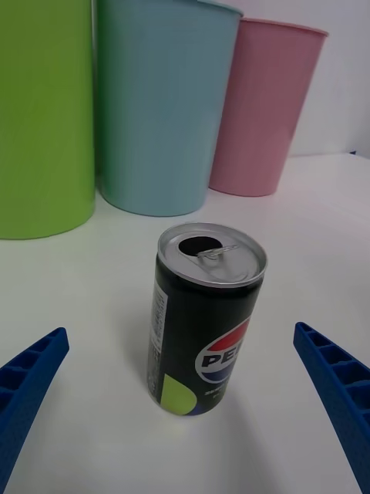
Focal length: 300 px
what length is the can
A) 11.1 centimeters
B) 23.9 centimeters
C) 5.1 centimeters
A
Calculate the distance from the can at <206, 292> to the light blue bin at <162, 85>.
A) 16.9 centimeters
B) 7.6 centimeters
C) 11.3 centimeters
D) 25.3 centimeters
D
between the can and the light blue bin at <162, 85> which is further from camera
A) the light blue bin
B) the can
A
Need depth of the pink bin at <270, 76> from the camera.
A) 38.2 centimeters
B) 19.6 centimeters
A
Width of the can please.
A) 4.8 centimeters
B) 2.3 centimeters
A
